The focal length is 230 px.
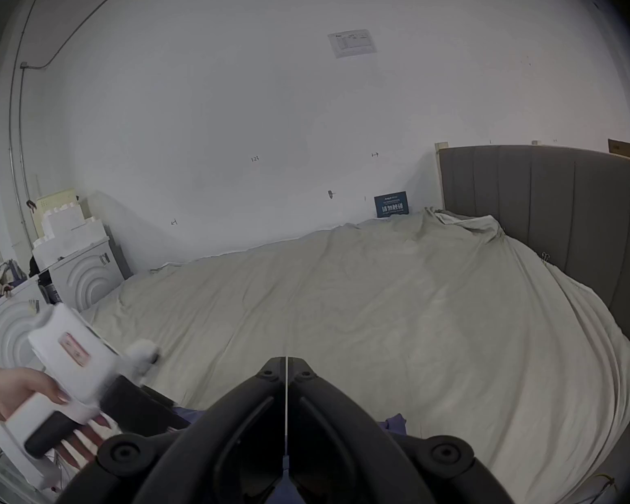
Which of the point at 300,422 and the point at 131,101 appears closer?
the point at 300,422

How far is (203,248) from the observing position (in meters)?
1.32

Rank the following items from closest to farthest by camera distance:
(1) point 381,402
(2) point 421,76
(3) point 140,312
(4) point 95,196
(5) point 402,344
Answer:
(1) point 381,402 → (5) point 402,344 → (3) point 140,312 → (2) point 421,76 → (4) point 95,196

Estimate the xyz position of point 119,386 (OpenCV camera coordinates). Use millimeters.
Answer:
(-156, 111, 119)

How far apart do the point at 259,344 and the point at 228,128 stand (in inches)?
43.83

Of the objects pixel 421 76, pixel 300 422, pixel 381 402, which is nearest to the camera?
pixel 300 422

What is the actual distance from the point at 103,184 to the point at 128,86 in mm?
752

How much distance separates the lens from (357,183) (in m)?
1.15

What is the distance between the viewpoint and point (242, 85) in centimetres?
97.9

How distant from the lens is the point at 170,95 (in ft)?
3.21

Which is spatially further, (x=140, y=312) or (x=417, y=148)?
(x=417, y=148)

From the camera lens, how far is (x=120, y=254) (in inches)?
53.64

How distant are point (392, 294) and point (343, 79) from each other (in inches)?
41.85

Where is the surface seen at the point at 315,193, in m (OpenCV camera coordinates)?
(0.007, -0.306, 1.181)

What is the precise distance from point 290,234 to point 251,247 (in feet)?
0.81

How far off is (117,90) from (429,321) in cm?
207.9

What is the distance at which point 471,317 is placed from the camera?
378mm

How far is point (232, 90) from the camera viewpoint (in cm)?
98.9

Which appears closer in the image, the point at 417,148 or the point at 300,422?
the point at 300,422

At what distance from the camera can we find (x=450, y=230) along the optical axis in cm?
73.6

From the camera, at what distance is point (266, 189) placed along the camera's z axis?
1.18 meters

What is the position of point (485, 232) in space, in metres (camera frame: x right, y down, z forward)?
(0.549, -0.064, 0.613)

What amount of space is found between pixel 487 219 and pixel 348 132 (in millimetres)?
766
